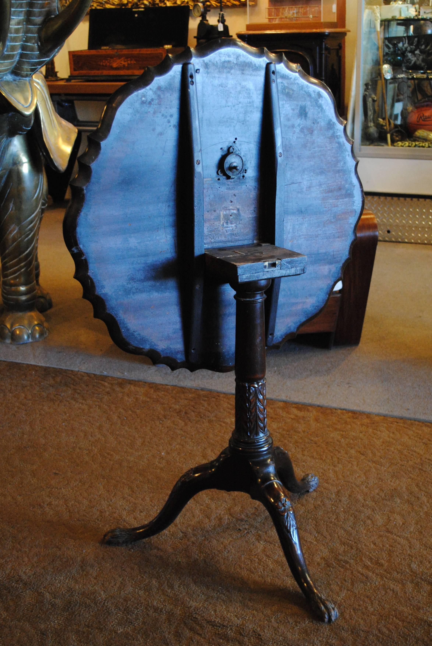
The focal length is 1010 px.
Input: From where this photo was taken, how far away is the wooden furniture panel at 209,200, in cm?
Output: around 233.1 centimeters
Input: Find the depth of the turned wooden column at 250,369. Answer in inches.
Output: around 96.8 inches
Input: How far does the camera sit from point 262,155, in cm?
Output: around 235.6 centimeters
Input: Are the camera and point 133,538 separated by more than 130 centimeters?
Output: yes
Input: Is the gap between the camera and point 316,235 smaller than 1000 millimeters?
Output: no
